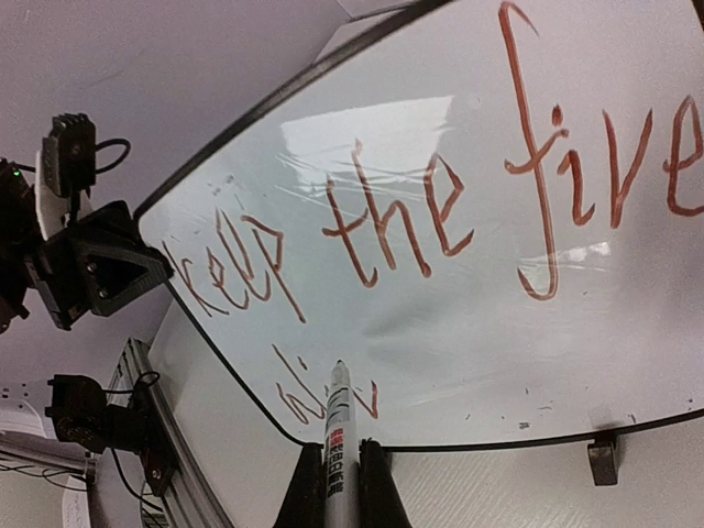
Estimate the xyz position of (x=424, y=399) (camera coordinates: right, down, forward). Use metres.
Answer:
(0.042, 0.070, 0.186)

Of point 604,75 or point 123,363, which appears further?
point 123,363

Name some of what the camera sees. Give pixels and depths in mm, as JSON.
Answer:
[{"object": "white marker", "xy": [338, 413], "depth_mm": 120}]

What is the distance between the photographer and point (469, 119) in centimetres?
11.0

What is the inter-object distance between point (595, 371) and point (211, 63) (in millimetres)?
644

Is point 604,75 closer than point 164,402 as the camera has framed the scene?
Yes

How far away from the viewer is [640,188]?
0.095 m

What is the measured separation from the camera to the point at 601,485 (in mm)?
141

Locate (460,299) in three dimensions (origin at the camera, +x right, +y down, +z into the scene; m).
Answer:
(0.047, 0.014, 0.147)

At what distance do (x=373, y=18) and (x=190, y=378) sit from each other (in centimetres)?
64.0

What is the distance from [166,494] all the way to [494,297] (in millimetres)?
467

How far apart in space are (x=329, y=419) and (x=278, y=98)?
0.379 feet

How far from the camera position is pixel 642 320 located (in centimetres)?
11.5

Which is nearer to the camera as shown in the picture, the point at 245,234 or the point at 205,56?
the point at 245,234

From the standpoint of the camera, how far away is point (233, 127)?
147mm

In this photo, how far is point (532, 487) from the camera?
17.7cm

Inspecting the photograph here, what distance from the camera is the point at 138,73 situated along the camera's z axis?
47.3 cm

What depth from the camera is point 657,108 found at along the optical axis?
8.1 cm
